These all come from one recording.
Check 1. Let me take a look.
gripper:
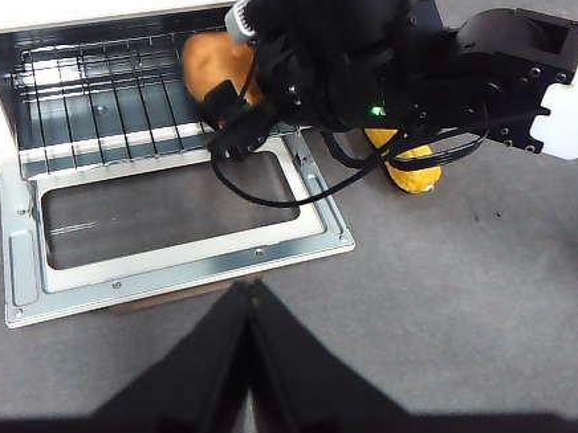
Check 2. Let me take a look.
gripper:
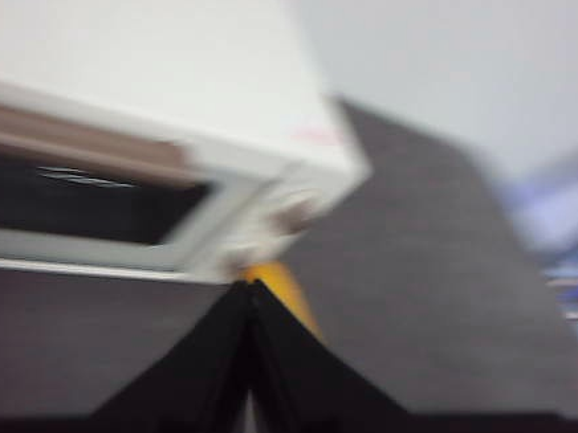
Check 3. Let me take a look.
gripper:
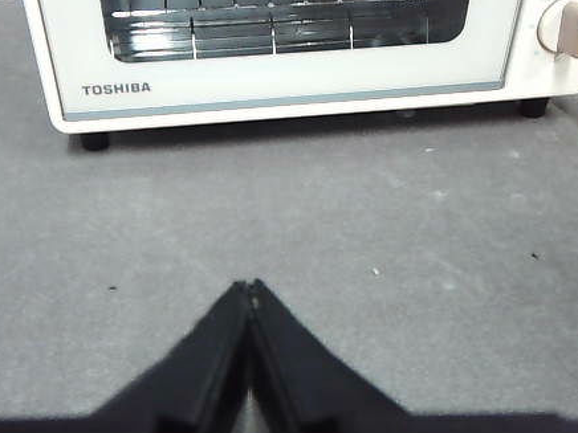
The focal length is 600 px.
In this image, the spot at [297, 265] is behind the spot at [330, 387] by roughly 225 millimeters.
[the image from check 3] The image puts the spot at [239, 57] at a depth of 365 millimeters.
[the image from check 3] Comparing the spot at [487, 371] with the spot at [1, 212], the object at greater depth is the spot at [1, 212].
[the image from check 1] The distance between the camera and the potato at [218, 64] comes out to 471 millimeters.
